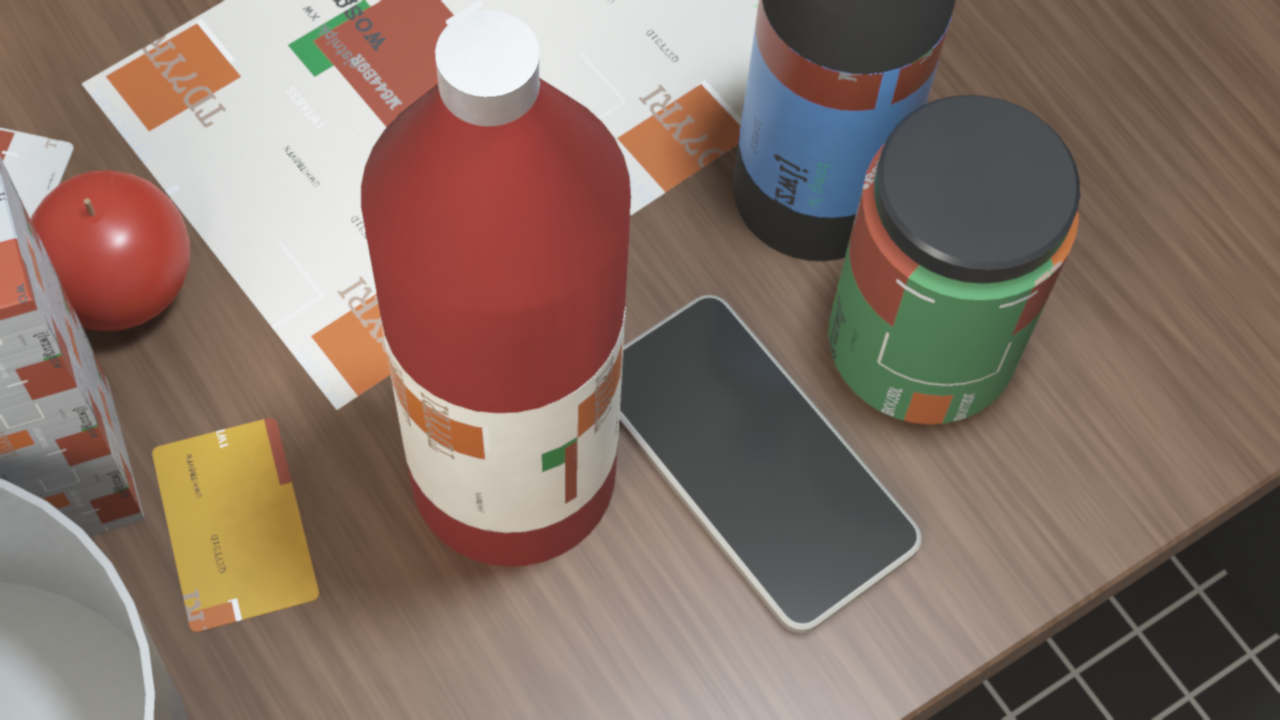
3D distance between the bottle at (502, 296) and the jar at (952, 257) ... 20.2 centimetres
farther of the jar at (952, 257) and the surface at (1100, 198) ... the surface at (1100, 198)
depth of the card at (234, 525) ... 85.1 centimetres
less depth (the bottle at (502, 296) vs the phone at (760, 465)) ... the bottle
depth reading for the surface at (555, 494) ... 78.7 centimetres
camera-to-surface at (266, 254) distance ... 90.9 centimetres
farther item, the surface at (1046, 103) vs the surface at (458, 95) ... the surface at (1046, 103)
